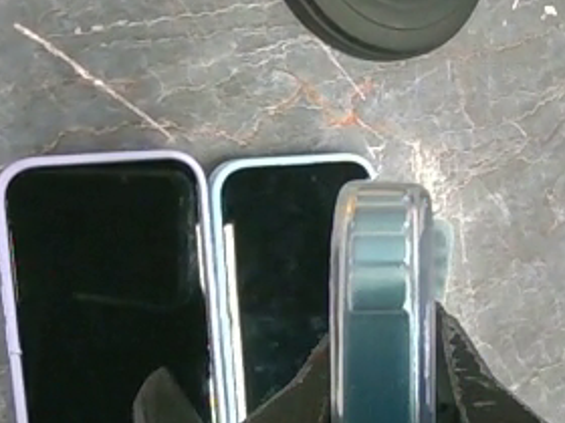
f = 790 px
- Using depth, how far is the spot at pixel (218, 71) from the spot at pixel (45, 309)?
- Approximately 0.114 metres.
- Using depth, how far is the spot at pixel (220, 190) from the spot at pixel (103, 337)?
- Approximately 0.071 metres.
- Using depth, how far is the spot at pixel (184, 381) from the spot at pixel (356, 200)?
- Approximately 0.239 metres.
